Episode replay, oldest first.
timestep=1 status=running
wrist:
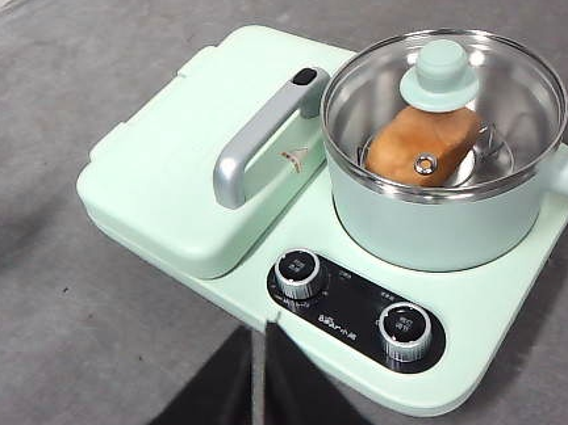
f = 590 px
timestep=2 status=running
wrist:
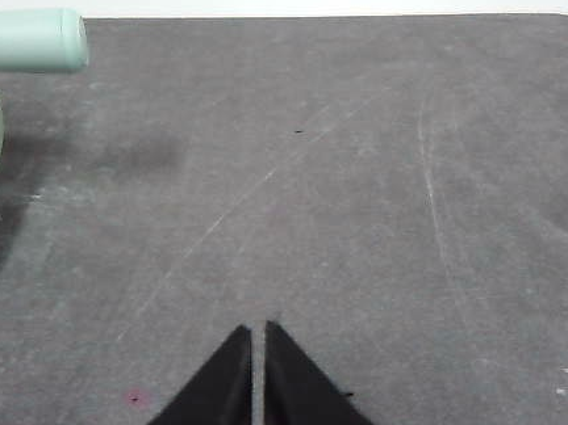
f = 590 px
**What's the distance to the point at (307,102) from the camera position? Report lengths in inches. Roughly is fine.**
20 in

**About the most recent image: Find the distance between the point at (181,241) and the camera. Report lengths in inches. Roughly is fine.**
13 in

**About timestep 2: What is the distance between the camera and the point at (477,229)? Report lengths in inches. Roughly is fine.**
14 in

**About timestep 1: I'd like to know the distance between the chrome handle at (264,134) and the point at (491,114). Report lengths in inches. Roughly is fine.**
6 in

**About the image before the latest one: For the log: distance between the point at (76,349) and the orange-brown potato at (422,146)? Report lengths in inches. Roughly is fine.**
13 in

